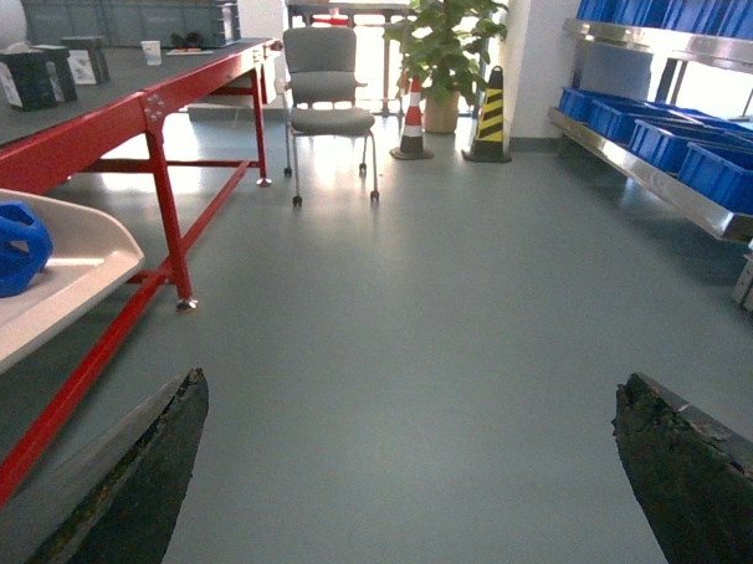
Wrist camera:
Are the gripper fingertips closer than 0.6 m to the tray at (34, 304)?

Yes

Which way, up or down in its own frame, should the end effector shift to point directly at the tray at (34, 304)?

Down

